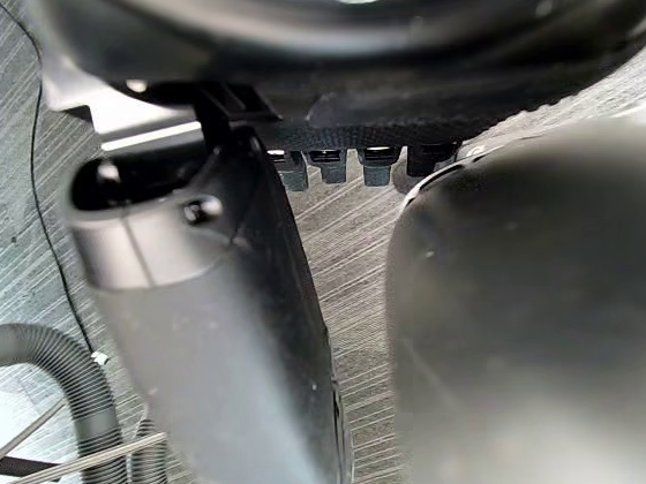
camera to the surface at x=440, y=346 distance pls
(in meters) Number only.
0.074
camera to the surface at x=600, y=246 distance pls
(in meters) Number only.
0.066
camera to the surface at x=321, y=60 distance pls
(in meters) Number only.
0.046
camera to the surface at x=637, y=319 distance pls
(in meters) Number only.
0.057
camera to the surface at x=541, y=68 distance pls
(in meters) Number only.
0.047
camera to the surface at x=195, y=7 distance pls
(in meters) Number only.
0.042
